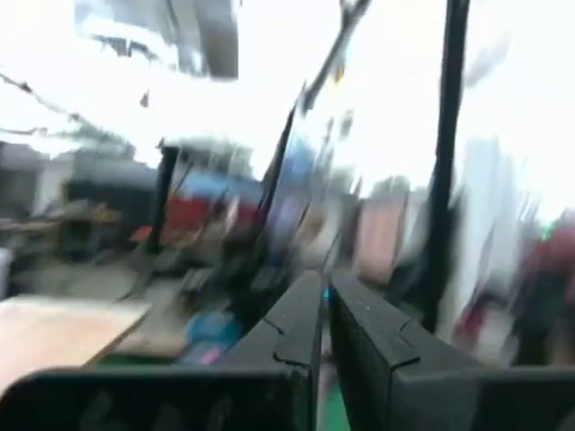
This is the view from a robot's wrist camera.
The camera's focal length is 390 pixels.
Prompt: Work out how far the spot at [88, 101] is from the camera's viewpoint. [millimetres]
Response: That's 3922 millimetres.

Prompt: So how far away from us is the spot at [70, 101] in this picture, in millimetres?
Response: Maybe 3985 millimetres.

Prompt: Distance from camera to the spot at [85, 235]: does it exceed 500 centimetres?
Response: No

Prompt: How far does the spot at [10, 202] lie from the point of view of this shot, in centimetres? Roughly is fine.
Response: Looks like 392 centimetres.

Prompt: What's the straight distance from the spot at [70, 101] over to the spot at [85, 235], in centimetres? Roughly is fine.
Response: Straight line: 141 centimetres.

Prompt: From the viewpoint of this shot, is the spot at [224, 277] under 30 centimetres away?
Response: No

